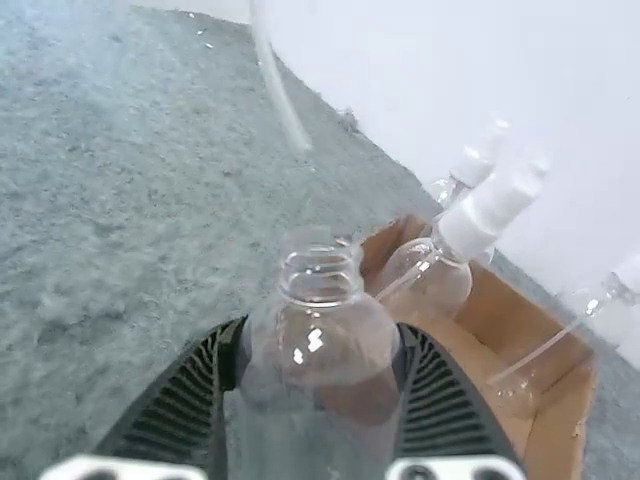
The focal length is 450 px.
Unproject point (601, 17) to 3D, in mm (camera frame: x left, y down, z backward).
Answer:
(-229, -187, -377)

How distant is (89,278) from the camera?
230 mm

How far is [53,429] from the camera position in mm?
175

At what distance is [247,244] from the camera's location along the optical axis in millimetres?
293

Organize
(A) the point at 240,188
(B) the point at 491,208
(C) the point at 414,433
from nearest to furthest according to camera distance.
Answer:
(C) the point at 414,433
(B) the point at 491,208
(A) the point at 240,188

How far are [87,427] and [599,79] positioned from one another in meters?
0.449

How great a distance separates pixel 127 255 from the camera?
0.817ft

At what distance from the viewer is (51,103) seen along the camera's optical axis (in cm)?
32.5

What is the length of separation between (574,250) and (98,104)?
1.464 feet

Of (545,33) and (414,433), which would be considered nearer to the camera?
(414,433)

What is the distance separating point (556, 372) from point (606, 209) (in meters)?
0.200

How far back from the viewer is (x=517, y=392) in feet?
0.966

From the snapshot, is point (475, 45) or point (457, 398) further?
point (475, 45)

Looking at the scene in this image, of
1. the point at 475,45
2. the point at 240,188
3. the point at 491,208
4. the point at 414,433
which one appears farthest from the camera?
the point at 475,45

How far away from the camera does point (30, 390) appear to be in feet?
0.597

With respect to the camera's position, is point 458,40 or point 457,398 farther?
point 458,40

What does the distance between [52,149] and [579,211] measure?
44.3 centimetres

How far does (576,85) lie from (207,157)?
13.00 inches

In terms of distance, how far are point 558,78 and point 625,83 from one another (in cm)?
5.5

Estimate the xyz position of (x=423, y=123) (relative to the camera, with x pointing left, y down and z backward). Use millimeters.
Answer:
(-110, -136, -522)

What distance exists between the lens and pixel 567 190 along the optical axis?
43.7 cm

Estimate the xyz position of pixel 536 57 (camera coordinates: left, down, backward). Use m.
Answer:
(-0.194, -0.171, -0.422)

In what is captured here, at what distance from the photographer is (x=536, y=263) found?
0.477 m
